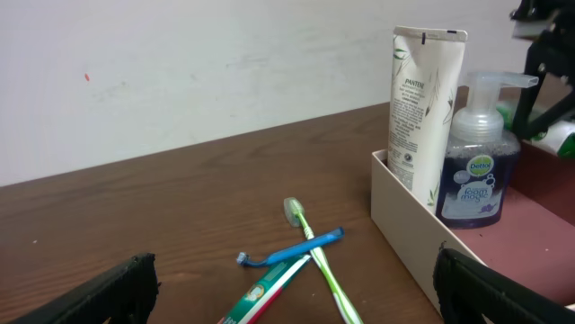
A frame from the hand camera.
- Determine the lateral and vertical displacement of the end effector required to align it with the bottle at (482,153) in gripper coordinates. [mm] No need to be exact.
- 182 millimeters to the right, then 41 millimeters down
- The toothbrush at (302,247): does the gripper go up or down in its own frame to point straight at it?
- down
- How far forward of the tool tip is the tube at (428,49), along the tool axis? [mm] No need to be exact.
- about 169 millimeters
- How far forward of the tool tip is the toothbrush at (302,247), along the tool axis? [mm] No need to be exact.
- about 170 millimeters
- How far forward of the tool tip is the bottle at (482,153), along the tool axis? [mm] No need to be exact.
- about 180 millimeters
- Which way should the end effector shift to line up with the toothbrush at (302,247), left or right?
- right
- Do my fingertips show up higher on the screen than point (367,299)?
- yes
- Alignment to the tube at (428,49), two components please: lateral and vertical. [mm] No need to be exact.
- 107 millimeters to the right, then 52 millimeters up
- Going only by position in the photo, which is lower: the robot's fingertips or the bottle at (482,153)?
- the robot's fingertips
